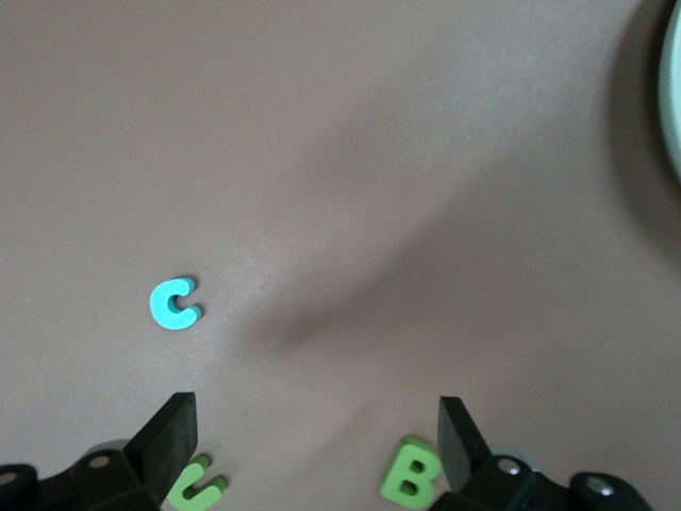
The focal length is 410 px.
Straight-line range from the fingertips to the green letter at (x=415, y=467): 7.7 cm.
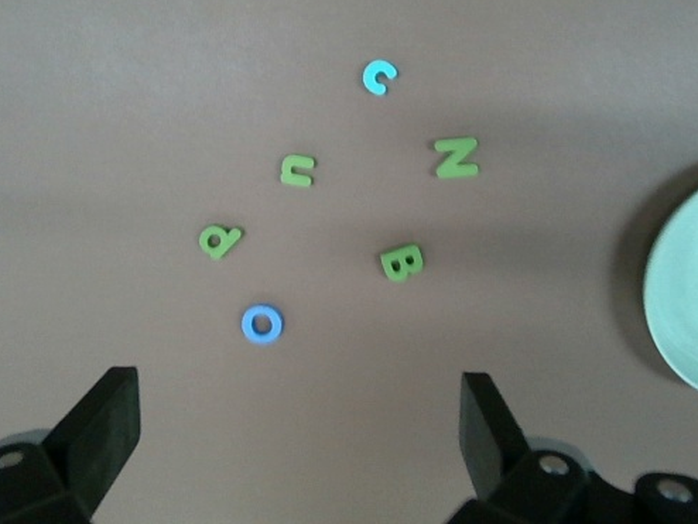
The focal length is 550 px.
Straight-line range from the fingertips to the green letter at (x=401, y=262): 27.6 cm.
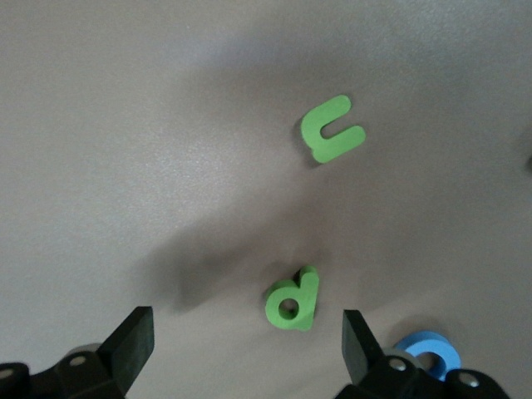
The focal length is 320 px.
Straight-line range from the fingertips to the green letter at (x=300, y=319): 2.7 cm.
